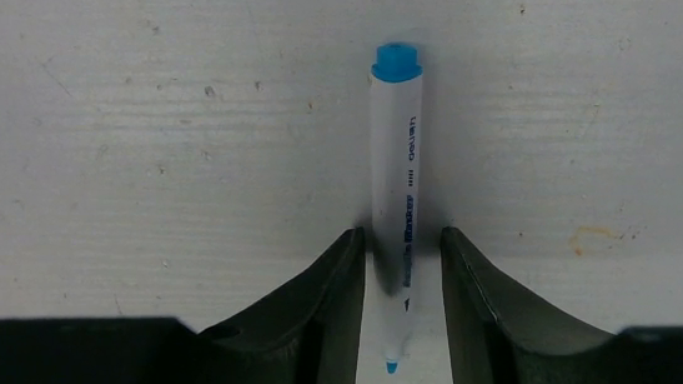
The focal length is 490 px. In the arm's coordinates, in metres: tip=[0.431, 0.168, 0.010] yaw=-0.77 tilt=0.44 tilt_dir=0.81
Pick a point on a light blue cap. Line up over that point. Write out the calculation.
Light blue cap: at (397, 58)
Spot straight below the gripper: (401, 212)
Offset right in the image ≈ -0.001 m
Offset up in the image ≈ 0.050 m
Image right, in the arm's axes = (cos(yaw), sin(yaw)) = (cos(-0.77), sin(-0.77)) = (0.718, -0.696)
Image up, in the arm's axes = (-sin(yaw), cos(yaw)) = (0.696, 0.718)
Move = offset right × image right + offset up × image up = -0.001 × (0.718, -0.696) + 0.050 × (0.696, 0.718) = (0.034, 0.037) m
Goal = tip + move = (0.431, 0.168) + (0.034, 0.037) = (0.465, 0.205) m
Distance to move = √(0.034² + 0.037²) = 0.050 m
Lined up already (within 0.02 m)? 0.050 ≥ 0.02, so no
